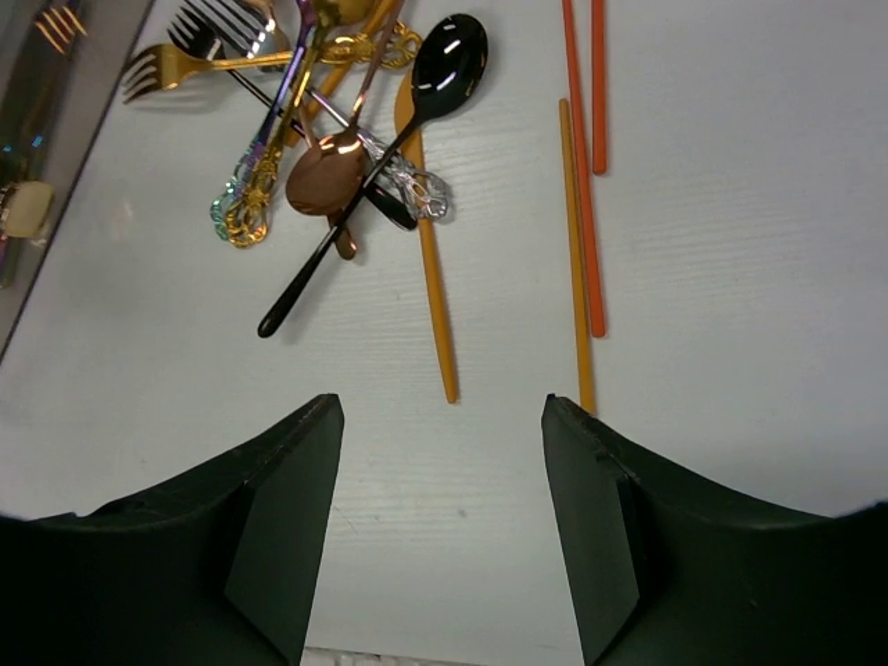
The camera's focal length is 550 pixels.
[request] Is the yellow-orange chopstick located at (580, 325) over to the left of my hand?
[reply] No.
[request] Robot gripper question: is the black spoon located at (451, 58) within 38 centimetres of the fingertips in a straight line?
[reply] Yes.
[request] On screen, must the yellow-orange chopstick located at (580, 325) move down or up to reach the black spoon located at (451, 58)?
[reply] up
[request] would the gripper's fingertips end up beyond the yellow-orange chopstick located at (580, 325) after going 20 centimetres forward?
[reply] Yes.
